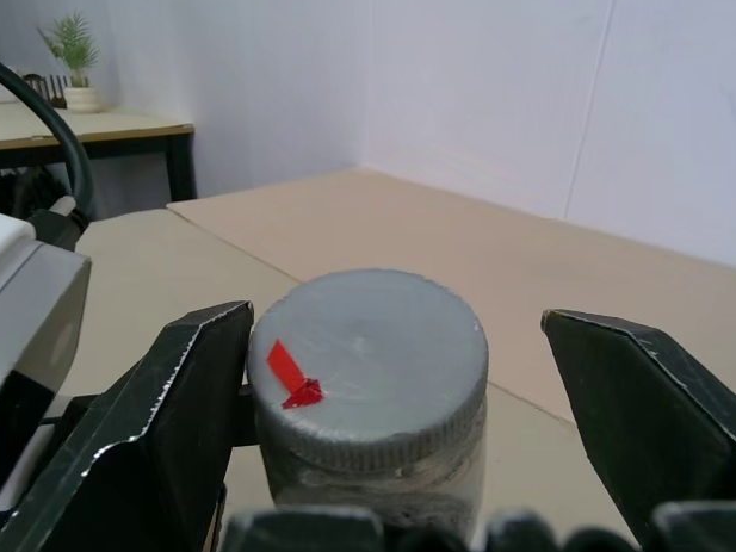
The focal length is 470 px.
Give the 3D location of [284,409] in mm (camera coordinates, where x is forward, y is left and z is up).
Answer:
(78, 14, -22)

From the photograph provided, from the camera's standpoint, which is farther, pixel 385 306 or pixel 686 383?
pixel 385 306

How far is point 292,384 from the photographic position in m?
0.080

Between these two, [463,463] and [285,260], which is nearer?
[463,463]

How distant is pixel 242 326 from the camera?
9.1cm

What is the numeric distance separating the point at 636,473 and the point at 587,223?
63.0 centimetres

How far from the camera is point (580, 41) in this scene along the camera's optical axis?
578 mm

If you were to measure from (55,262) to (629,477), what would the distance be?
117mm

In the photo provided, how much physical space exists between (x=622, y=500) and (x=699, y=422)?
0.076 feet

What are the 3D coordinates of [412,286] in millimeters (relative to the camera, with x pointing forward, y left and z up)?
(101, -9, -2)

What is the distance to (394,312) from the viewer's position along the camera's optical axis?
9.4cm

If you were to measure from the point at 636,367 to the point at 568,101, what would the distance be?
626 mm

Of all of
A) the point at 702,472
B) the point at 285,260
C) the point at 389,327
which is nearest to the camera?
the point at 702,472

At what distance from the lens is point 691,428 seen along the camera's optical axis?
2.47 inches

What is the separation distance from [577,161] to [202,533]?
660 mm

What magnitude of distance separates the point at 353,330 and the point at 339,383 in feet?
0.041

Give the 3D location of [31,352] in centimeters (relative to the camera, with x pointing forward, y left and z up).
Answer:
(9.6, 7.0, -1.6)

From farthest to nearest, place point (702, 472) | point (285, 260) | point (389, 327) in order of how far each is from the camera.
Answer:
1. point (285, 260)
2. point (389, 327)
3. point (702, 472)

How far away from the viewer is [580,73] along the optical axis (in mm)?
588

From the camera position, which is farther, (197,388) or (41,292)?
(41,292)

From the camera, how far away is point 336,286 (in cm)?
9.7

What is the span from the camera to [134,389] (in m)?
0.063

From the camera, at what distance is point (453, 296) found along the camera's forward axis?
3.90 inches
